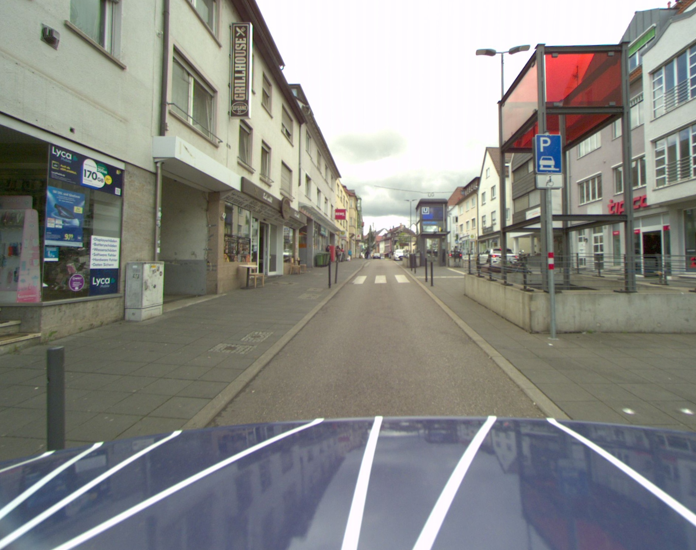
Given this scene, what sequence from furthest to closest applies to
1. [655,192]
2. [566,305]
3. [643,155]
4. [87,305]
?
[643,155], [655,192], [87,305], [566,305]

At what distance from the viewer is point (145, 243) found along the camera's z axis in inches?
281

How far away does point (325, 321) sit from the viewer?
7862mm

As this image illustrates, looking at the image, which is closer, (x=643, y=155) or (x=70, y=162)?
(x=70, y=162)

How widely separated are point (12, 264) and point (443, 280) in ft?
45.2

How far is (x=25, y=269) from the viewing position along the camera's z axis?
17.7 ft

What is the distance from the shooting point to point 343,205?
4077 cm

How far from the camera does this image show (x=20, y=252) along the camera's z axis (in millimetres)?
5309

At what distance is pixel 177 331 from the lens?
667 centimetres

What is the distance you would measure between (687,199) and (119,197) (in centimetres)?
1791

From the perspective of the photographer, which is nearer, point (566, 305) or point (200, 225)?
point (566, 305)

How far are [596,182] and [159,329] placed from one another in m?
22.3

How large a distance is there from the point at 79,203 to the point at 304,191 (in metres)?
14.4

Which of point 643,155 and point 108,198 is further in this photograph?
point 643,155

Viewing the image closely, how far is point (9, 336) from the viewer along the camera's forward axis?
5.05 metres

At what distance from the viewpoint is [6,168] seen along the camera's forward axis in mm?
7134

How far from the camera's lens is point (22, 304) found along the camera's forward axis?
5.40 m

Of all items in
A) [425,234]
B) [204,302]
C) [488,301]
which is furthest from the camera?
[425,234]

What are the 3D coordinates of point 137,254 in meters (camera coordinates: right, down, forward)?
(-4.03, -0.43, 6.94)

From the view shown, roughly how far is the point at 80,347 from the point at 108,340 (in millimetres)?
416

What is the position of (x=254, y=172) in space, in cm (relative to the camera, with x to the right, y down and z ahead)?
(-341, -384, 1260)

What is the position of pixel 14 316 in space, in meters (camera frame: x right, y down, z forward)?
(-4.54, 0.54, 5.15)

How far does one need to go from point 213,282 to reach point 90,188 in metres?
4.50
